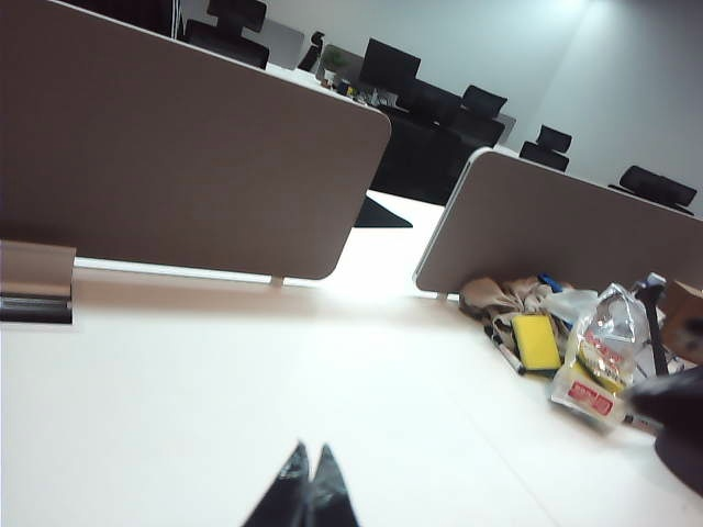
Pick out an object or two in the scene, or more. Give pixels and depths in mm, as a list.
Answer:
- plastic packet [604, 351]: 906 mm
- yellow sponge [537, 342]: 953 mm

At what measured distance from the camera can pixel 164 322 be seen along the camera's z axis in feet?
2.227

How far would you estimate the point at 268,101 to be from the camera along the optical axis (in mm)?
691

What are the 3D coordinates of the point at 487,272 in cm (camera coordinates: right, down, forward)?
(27.9, 1.7, 110.1)

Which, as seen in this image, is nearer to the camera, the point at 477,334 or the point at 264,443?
the point at 264,443

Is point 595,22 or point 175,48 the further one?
point 595,22

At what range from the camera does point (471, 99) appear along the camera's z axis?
3288mm

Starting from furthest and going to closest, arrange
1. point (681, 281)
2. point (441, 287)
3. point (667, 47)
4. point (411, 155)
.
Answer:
point (667, 47), point (411, 155), point (681, 281), point (441, 287)

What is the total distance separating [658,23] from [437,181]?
3068 millimetres

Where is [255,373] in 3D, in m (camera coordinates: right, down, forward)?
(-0.138, 0.143, 0.654)

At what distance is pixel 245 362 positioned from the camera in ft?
2.184

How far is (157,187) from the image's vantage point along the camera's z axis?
685mm

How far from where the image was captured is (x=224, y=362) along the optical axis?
2.130ft

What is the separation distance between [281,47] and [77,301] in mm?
3781

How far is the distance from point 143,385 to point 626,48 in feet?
16.986

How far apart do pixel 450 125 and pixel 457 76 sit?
90.03 inches

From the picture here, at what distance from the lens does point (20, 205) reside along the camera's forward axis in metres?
0.619

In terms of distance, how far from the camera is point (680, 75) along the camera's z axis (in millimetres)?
4242
